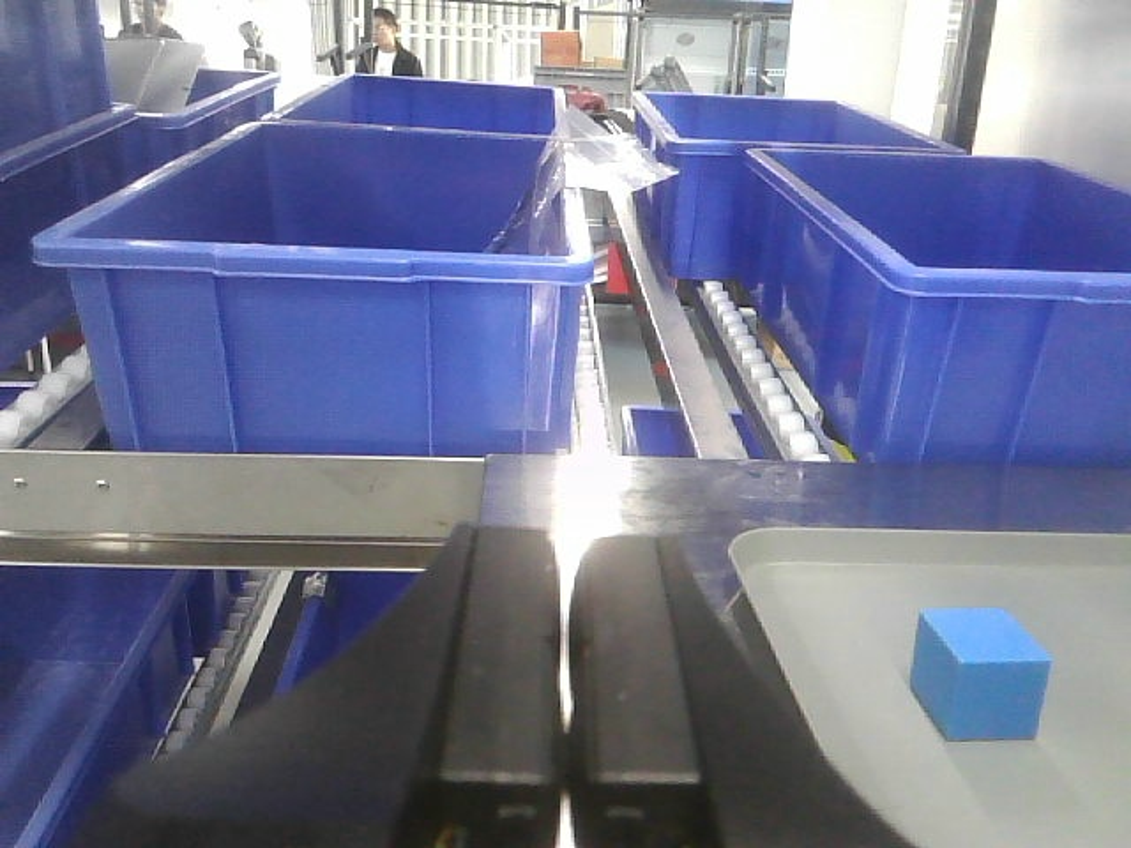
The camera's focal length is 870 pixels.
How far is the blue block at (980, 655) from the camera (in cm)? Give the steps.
True size ~ 4.9 cm
Edges: (980, 608), (980, 739)
Apparent size = 739 - 608 = 131 px
Distance = focal length * true size / apparent size = 870 * 4.9 / 131 = 32.5 cm
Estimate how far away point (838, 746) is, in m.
0.324
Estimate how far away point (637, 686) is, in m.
0.084
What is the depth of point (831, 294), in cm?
70.5
